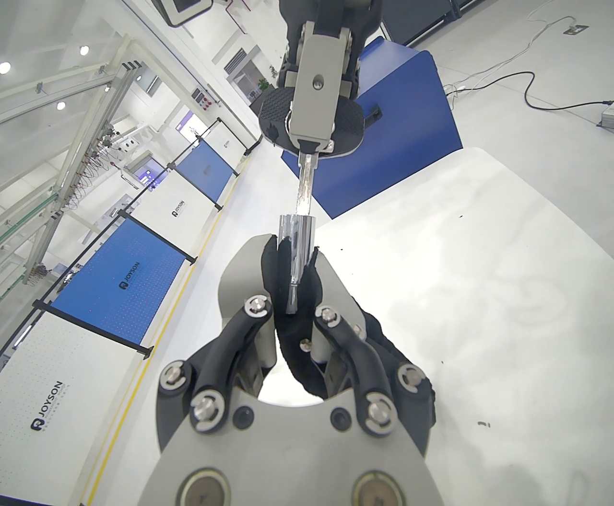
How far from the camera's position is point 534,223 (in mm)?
318

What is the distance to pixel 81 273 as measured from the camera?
2.463 meters

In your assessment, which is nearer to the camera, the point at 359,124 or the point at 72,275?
the point at 359,124

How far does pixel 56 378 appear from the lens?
2199 mm

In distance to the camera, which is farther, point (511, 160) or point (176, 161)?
point (176, 161)

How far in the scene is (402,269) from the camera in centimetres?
42.5

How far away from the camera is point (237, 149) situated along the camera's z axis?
18.958 feet

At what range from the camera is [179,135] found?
538.6 centimetres

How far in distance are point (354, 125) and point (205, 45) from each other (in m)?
6.748

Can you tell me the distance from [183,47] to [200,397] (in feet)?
20.187

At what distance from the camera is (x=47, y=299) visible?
2.426 m

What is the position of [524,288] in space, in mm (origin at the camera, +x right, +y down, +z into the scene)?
(301, 41, 282)

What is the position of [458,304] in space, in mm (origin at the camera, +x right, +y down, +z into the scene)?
(240, 68, 327)

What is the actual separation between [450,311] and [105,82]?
6.265 m

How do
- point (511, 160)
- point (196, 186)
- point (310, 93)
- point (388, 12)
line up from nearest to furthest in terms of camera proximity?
point (310, 93), point (511, 160), point (388, 12), point (196, 186)

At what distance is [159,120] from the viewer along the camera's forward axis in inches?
204.61

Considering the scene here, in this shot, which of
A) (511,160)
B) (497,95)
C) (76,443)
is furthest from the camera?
(76,443)

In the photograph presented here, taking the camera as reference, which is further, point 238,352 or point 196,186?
point 196,186

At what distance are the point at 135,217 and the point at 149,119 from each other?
353.9cm

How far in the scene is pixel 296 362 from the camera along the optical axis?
107mm

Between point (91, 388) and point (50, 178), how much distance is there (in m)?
4.396

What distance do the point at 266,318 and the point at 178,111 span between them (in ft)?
21.751

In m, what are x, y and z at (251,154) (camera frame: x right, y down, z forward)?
(-1.095, -2.648, 5.869)
